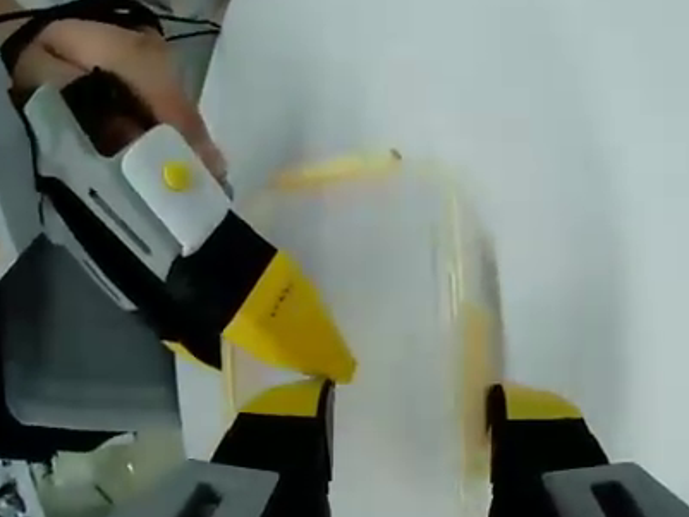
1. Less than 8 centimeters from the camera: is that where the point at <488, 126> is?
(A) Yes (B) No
B
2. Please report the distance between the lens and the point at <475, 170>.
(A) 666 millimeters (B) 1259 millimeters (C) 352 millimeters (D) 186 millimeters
D
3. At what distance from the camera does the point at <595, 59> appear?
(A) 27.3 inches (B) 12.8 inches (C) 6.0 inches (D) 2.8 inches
C
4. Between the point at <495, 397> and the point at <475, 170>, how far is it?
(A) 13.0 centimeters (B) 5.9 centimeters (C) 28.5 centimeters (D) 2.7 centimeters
A
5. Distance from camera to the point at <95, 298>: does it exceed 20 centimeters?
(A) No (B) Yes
B
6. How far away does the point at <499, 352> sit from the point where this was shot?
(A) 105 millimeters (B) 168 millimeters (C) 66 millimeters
B
